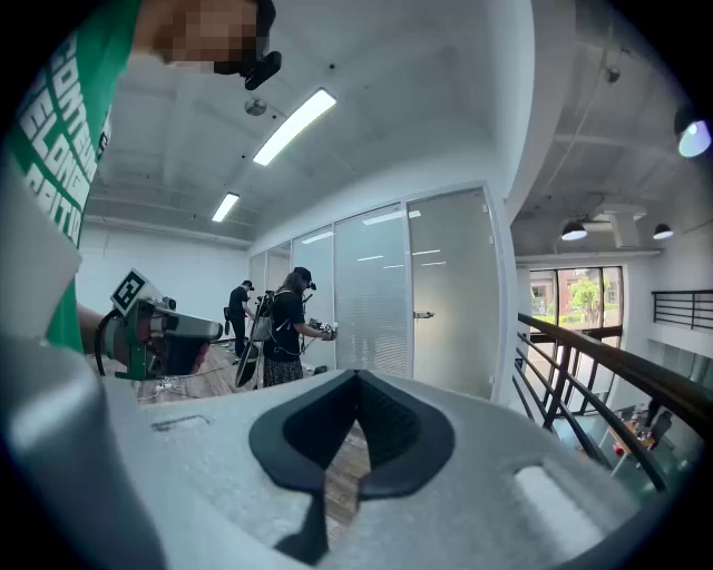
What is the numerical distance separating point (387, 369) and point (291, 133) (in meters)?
2.77

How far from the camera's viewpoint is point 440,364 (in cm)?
155.5

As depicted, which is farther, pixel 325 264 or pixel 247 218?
pixel 247 218

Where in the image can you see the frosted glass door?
[448, 323]

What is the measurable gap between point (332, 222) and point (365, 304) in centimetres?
133.6

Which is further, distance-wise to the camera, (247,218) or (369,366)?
(247,218)

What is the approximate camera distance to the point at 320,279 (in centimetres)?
253.5

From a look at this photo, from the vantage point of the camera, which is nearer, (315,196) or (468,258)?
(468,258)

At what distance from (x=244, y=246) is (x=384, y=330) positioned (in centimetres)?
458.3

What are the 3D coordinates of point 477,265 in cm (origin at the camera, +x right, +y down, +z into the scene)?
(111.9, -18.1, 141.4)

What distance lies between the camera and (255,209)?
3829 millimetres

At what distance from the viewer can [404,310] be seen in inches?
70.29

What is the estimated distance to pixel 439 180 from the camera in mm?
1581

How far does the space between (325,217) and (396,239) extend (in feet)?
4.20

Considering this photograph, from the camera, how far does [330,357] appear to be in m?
2.36

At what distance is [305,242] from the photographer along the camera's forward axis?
109.83 inches

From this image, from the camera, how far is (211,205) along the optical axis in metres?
3.26

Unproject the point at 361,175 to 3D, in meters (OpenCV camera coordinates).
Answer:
(0.022, -1.576, 2.181)
